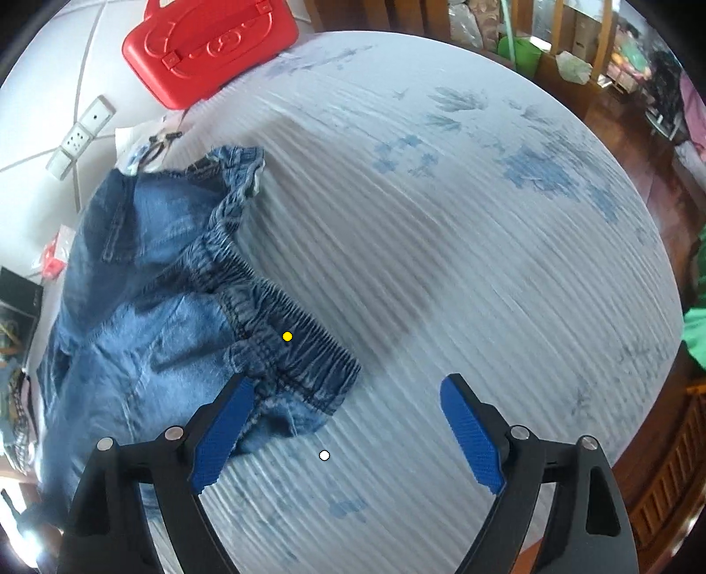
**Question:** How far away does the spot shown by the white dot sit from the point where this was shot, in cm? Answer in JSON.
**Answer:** {"estimate_cm": 15.2}

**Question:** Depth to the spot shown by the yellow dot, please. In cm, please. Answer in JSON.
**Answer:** {"estimate_cm": 15.6}

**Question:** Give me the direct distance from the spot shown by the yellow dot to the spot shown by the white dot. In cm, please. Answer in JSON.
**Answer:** {"estimate_cm": 8.1}

